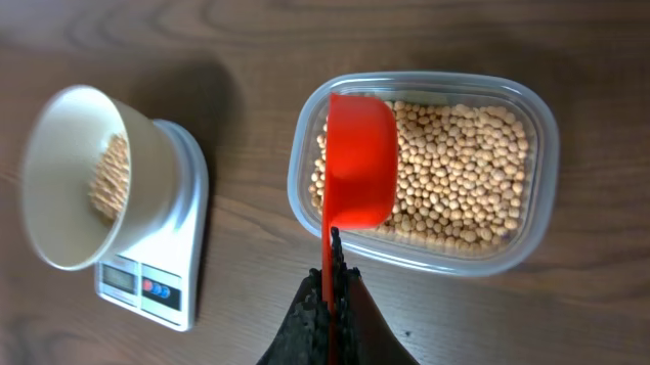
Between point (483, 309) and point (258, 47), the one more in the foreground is point (483, 309).
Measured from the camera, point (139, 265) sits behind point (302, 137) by 13.3 cm.
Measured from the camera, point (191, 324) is 35.0 cm away.
